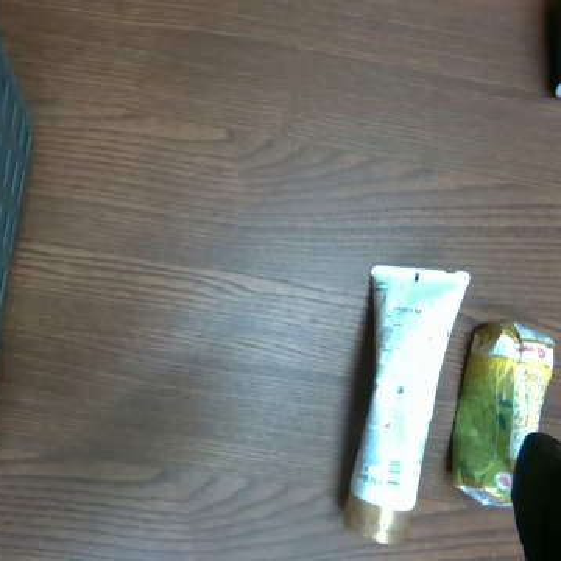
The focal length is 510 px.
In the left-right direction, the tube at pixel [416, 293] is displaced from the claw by 139 millimetres right.
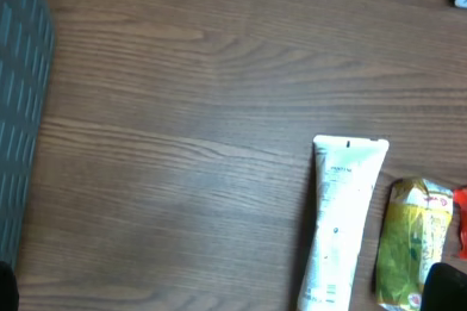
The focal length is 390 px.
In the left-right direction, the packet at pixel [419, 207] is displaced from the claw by 207 millimetres right.
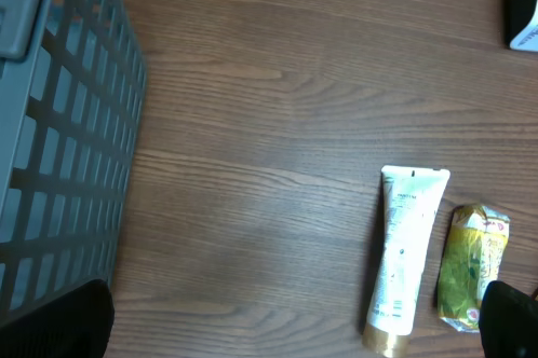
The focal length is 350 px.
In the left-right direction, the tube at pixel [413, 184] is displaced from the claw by 138 millimetres right.
